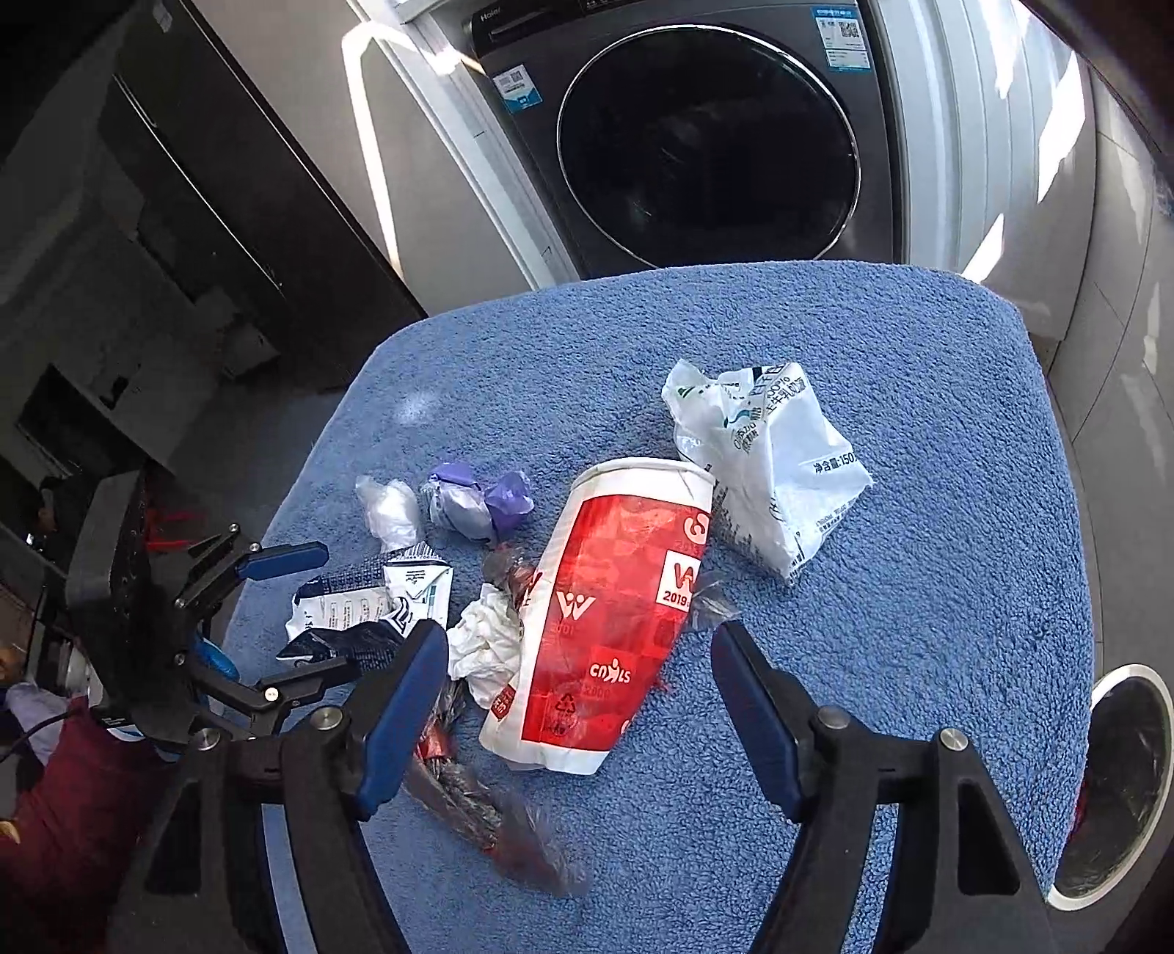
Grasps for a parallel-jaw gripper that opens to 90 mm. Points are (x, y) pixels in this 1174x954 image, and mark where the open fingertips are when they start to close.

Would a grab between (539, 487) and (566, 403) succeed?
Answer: No

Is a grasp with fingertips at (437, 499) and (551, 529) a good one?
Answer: Yes

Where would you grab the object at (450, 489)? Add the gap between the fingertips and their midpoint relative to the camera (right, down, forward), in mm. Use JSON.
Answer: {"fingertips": [[488, 560], [528, 463]], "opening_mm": 59, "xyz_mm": [-38, -1, 238]}

